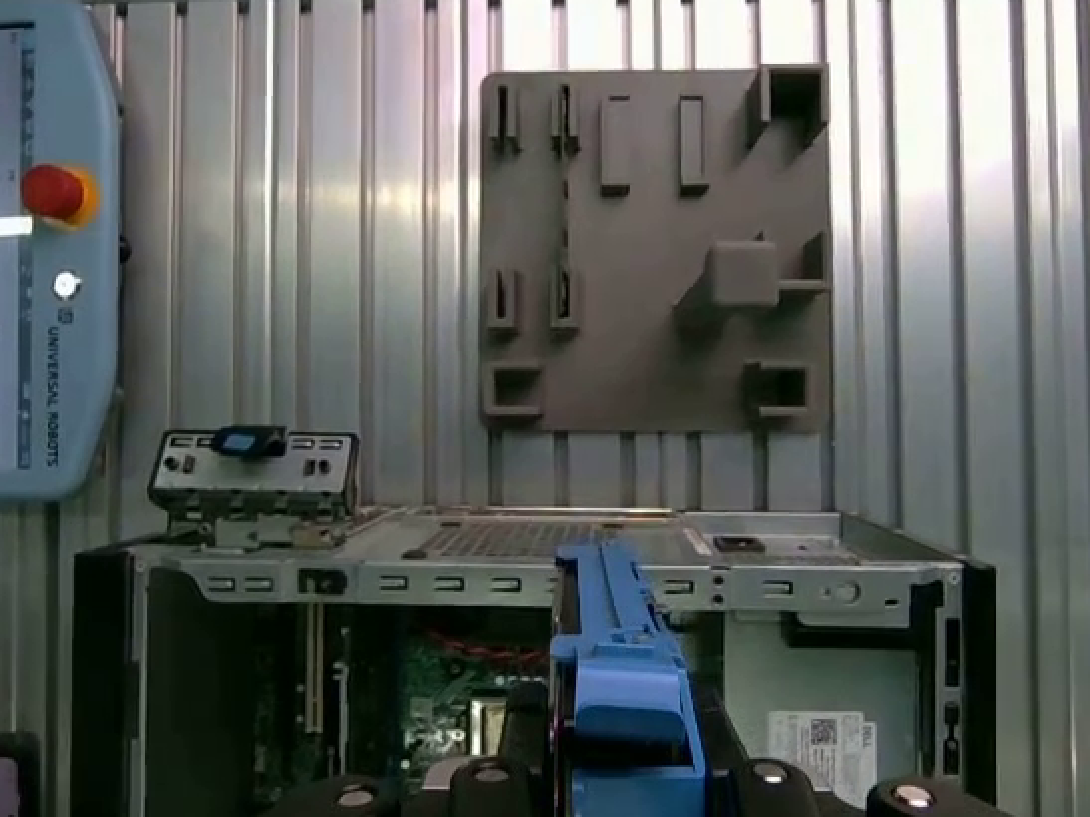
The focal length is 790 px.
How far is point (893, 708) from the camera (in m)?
0.310
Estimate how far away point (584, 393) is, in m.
0.469
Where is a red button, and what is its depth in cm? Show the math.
Position in the image: (52, 194)
Edges: (52, 166), (52, 218)
Size in pixels = 218 - 166 = 52 px
Physical size ≈ 2.8 cm
Distance = focal length * physical size / size in pixels = 790 * 2.8 / 52 = 42.5 cm
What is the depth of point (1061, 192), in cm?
47.3
